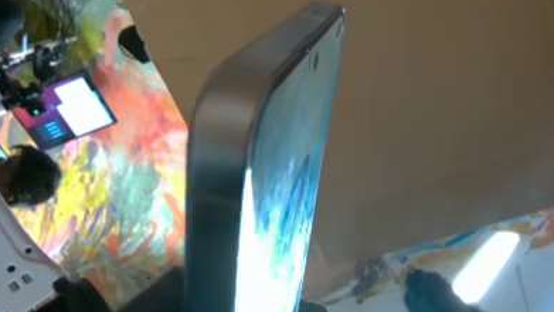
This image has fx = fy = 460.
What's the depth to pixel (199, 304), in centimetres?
6.3

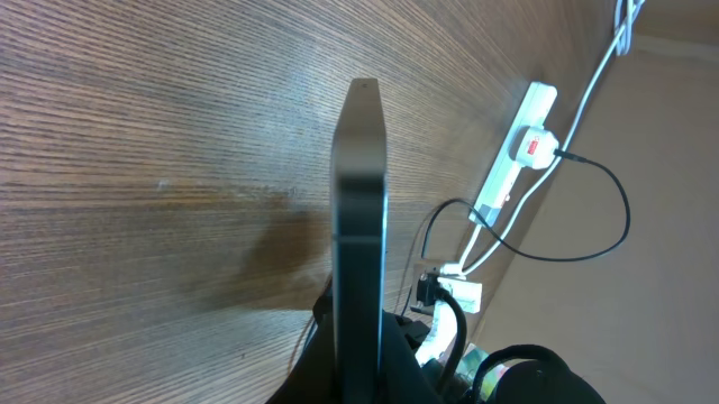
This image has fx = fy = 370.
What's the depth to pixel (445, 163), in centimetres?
39.5

